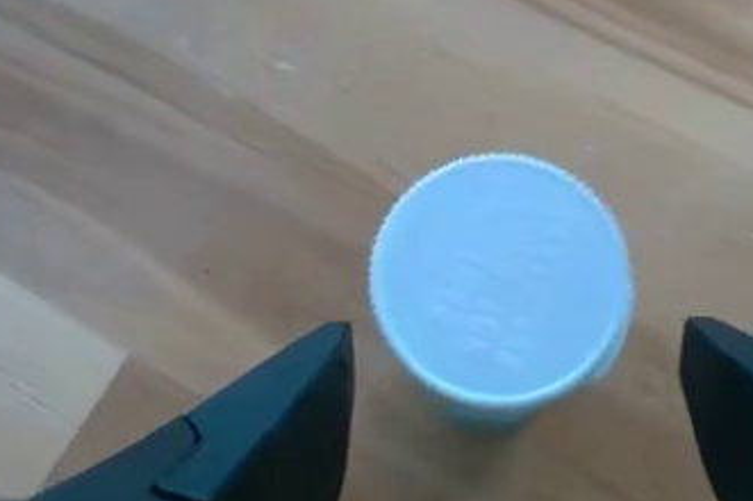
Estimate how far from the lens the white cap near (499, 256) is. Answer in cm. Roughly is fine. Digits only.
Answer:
7
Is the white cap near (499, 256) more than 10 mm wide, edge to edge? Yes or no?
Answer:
yes
